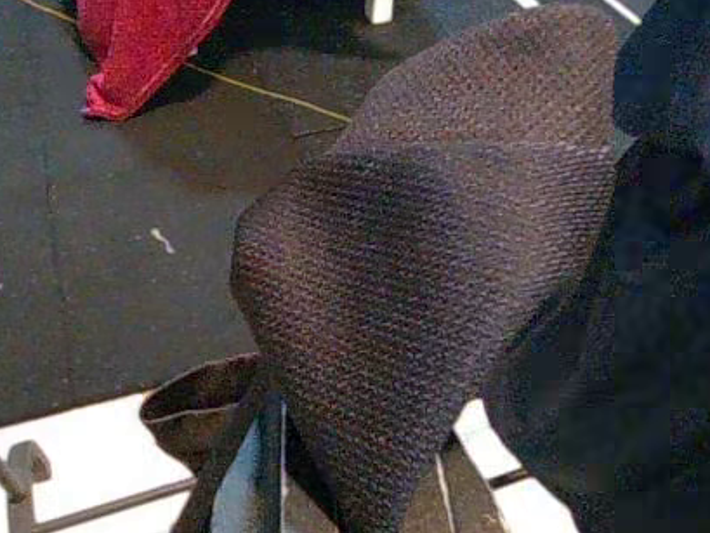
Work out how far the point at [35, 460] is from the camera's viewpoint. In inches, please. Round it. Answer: about 33 inches
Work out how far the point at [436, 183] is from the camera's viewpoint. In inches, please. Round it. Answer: about 3 inches
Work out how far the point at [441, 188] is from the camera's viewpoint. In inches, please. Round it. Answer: about 3 inches
